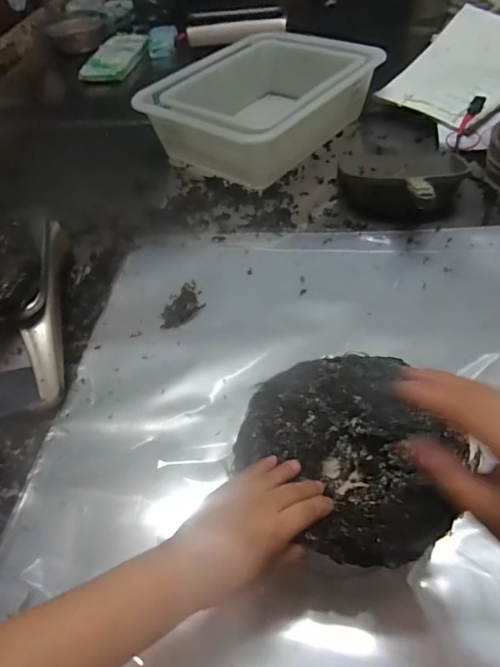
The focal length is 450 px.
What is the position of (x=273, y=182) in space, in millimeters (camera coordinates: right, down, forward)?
(45, -284, 853)

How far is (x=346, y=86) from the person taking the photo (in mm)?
866

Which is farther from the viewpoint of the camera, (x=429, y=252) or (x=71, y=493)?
(x=429, y=252)

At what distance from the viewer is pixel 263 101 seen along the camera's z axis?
3.497 feet

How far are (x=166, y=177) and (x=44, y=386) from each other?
522 mm

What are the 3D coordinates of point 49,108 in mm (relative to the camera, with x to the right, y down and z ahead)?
(-558, -629, 1260)

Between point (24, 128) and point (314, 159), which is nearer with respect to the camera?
point (314, 159)

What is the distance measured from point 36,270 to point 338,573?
1.648ft

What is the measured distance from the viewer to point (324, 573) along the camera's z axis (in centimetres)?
47.7

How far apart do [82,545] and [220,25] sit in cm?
134.9

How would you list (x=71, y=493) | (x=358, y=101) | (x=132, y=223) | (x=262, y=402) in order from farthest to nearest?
(x=358, y=101) → (x=132, y=223) → (x=71, y=493) → (x=262, y=402)

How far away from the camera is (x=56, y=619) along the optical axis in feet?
0.953

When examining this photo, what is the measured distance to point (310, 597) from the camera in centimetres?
46.7

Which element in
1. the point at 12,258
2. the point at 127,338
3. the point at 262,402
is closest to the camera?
the point at 262,402

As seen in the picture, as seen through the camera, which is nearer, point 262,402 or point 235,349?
point 262,402

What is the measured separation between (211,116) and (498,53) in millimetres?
583

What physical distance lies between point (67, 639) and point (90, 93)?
1.345 m

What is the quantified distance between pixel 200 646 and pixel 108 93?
132.3cm

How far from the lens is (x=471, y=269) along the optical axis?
0.658m

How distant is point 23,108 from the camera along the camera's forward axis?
1.235 metres

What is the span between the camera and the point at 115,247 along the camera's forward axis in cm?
78.6

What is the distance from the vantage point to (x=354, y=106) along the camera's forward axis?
36.37 inches

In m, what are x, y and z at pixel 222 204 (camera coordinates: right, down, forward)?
(-0.050, -0.238, 0.831)
